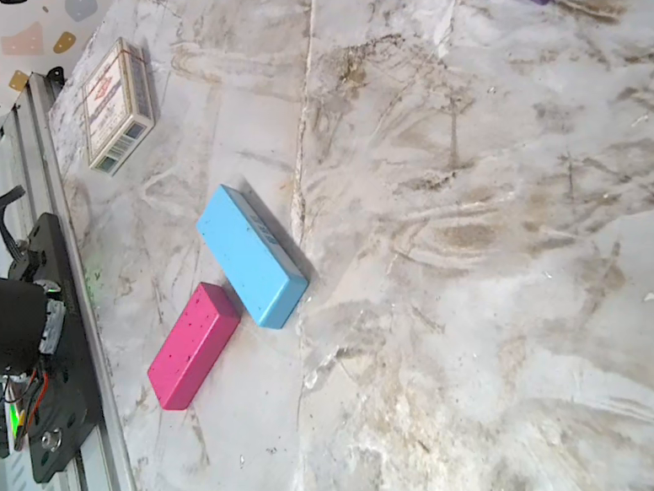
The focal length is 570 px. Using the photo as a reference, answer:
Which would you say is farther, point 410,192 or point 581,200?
point 410,192

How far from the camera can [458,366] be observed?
0.719 feet

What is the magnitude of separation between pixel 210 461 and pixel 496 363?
0.544 ft

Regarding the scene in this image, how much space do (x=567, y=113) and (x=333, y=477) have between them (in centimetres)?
17.0

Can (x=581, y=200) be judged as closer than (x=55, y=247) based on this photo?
Yes

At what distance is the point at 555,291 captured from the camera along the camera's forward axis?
0.199 metres

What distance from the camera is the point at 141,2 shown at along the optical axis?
498mm

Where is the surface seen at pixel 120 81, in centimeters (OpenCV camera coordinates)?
(-15.5, -11.8, 44.4)

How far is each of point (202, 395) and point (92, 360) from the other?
12.8 centimetres

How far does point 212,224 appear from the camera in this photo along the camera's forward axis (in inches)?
12.80

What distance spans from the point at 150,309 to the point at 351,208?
166mm

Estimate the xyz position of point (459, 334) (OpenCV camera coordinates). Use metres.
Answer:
(0.054, 0.032, 0.222)

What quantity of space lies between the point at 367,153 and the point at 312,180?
37 mm

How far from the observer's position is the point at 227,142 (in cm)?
36.0

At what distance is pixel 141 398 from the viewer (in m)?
0.360

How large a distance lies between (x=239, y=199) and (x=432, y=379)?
0.152m

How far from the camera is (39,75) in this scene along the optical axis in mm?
637

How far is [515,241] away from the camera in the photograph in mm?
214

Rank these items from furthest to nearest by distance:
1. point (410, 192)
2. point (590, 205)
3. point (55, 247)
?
1. point (55, 247)
2. point (410, 192)
3. point (590, 205)

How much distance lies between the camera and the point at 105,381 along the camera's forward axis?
39.2cm

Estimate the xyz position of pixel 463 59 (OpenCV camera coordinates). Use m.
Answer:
(0.063, -0.079, 0.248)

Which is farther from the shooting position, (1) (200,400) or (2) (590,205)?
(1) (200,400)

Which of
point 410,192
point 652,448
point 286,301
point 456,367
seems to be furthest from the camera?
point 286,301
